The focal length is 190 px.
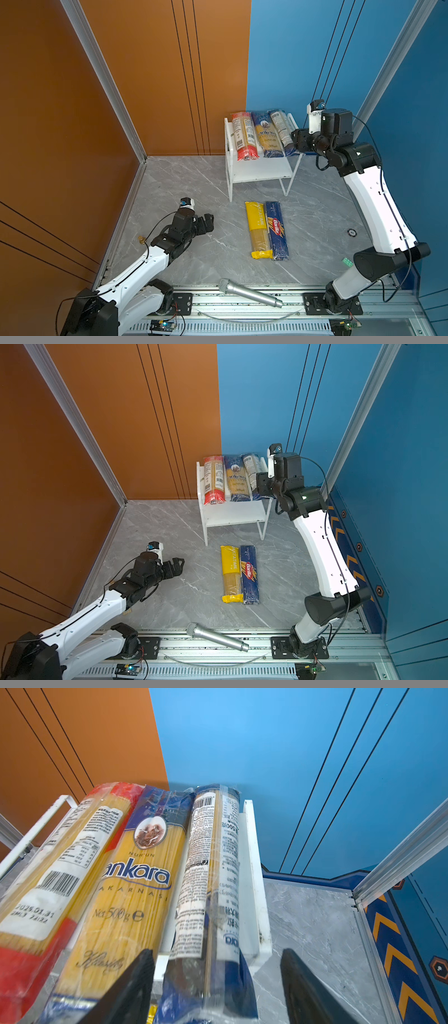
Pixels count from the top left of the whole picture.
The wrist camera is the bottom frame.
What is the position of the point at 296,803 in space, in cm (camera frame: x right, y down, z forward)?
(16.4, -11.3, 43.2)

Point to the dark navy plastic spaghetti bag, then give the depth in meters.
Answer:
(213, 868), 0.195 meters

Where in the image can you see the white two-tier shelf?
(248, 862)

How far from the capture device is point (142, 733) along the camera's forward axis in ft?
1.173

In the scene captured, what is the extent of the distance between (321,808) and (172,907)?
1.278 ft

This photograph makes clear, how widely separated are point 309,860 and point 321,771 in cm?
26.6

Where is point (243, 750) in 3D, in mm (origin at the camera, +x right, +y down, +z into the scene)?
(38, -190, 360)

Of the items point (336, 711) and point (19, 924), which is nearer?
point (19, 924)

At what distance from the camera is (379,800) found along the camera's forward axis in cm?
39.8

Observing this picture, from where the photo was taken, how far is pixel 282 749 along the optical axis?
350 mm

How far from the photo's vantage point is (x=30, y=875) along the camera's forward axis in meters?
0.186

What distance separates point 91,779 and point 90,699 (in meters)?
0.176

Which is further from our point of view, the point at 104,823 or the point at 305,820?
the point at 305,820

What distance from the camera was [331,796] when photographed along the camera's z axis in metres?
0.408

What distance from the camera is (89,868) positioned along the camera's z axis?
20.6 centimetres

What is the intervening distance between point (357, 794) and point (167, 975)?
17.94 inches

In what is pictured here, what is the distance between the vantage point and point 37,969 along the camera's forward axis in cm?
15.5

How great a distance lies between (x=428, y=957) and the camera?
0.423m

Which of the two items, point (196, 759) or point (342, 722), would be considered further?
point (196, 759)
